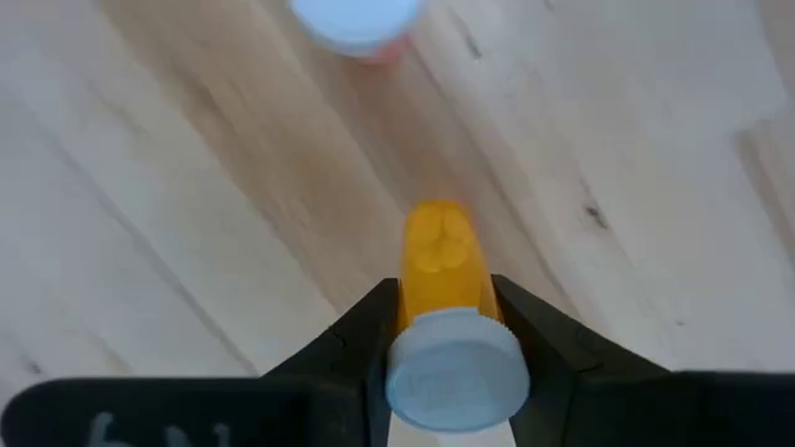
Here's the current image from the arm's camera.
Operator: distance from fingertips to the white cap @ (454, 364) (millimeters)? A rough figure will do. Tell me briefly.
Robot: My estimate: 38 millimeters.
